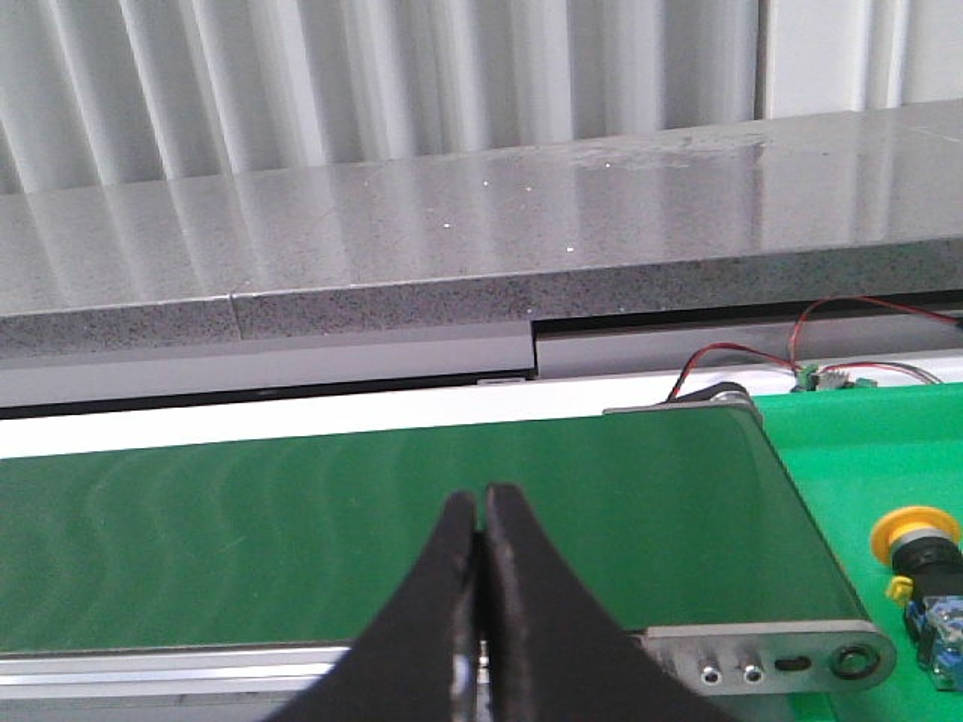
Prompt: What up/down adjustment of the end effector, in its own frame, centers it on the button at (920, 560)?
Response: In the gripper's own frame, the vertical correction needed to align with the button at (920, 560) is 14 cm down.

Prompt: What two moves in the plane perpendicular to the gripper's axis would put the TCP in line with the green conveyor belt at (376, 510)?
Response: It's 5 cm to the left and 12 cm down.

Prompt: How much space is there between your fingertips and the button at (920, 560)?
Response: The button at (920, 560) is 30 cm away.

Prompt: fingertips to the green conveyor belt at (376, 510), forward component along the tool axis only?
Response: About 19 cm along the axis.

